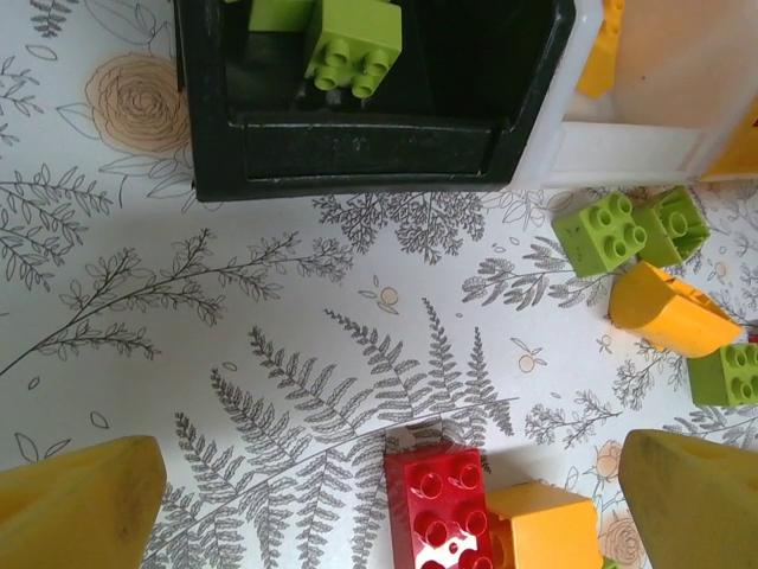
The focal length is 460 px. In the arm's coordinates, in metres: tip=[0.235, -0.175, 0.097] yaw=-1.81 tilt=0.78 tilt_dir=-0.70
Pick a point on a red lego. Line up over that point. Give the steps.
Red lego: at (435, 485)
Going straight down, the gripper lands at: (299, 427)
Error right in the picture: about 0.044 m
Error up in the picture: about -0.020 m
Picture right, in the arm's axes = (cos(yaw), sin(yaw)) = (cos(-1.81), sin(-1.81)) = (-0.237, -0.972)
Picture up, in the arm's axes = (-sin(yaw), cos(yaw)) = (0.972, -0.237)
Move = error right * picture right + error up * picture up = 0.044 * (-0.237, -0.972) + (-0.020) * (0.972, -0.237) = (-0.030, -0.038) m
Goal = tip + move = (0.235, -0.175) + (-0.030, -0.038) = (0.205, -0.213) m
Distance to move = sqrt((-0.030)^2 + (-0.038)^2) = 0.048 m
Lined up already (within 0.02 m)? 0.048 >= 0.02, so no
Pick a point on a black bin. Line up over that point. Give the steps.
Black bin: at (448, 121)
Going straight down, the gripper lands at: (299, 427)
Error right in the picture: about 0.039 m
Error up in the picture: about 0.106 m
Picture right, in the arm's axes = (cos(yaw), sin(yaw)) = (cos(-1.81), sin(-1.81)) = (-0.237, -0.972)
Picture up, in the arm's axes = (-sin(yaw), cos(yaw)) = (0.972, -0.237)
Move = error right * picture right + error up * picture up = 0.039 * (-0.237, -0.972) + 0.106 * (0.972, -0.237) = (0.094, -0.063) m
Goal = tip + move = (0.235, -0.175) + (0.094, -0.063) = (0.329, -0.238) m
Distance to move = sqrt(0.094^2 + (-0.063)^2) = 0.113 m
Lined up already (within 0.02 m)? 0.113 >= 0.02, so no
